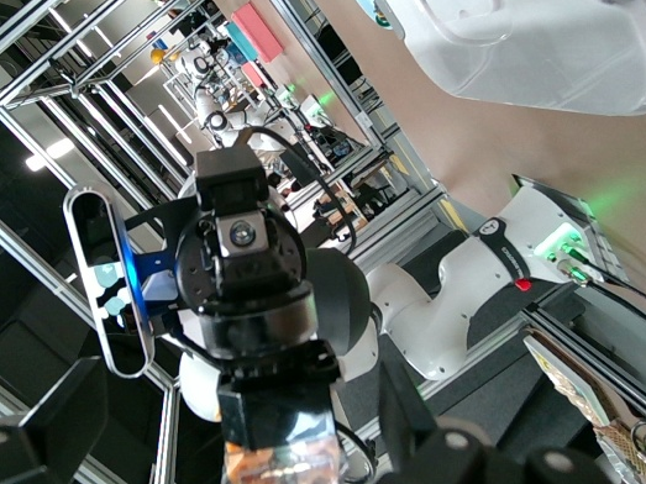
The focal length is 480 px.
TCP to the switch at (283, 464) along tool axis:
4in
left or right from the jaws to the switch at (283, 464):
right
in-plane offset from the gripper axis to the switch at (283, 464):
right: 1in and down: 4in
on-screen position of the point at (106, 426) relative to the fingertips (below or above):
below
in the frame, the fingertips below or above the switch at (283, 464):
above
